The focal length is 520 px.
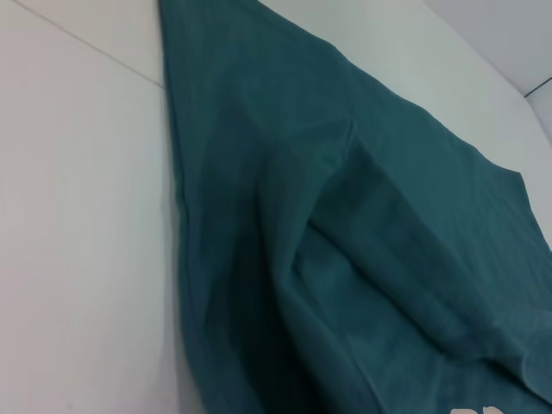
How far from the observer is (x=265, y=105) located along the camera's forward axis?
0.352 metres

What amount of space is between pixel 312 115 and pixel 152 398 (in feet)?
0.826

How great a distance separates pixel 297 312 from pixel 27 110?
0.493ft

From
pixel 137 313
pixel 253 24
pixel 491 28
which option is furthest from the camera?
pixel 491 28

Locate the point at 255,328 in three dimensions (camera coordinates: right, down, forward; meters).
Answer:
(-0.007, 0.054, 0.240)

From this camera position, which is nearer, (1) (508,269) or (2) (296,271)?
(2) (296,271)

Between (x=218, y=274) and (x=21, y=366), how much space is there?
0.093 m

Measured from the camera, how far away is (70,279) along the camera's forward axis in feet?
0.644

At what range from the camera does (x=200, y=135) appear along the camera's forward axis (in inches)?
11.33

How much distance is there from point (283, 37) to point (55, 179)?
0.866 feet

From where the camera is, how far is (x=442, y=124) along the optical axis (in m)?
0.577

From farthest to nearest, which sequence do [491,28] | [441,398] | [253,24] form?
[491,28], [253,24], [441,398]

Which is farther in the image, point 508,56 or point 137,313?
point 508,56

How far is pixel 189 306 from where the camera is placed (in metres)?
0.224

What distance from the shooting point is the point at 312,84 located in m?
0.417

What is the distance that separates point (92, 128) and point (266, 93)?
5.86 inches

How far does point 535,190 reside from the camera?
2.319ft

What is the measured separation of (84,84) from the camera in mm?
253

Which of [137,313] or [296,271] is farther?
[296,271]

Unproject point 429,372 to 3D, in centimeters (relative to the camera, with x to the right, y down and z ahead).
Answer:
(9.6, 9.8, 31.9)

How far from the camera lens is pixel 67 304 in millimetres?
191

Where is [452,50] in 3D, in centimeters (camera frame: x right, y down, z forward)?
(27.7, -24.3, 80.6)

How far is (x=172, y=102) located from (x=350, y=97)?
207mm
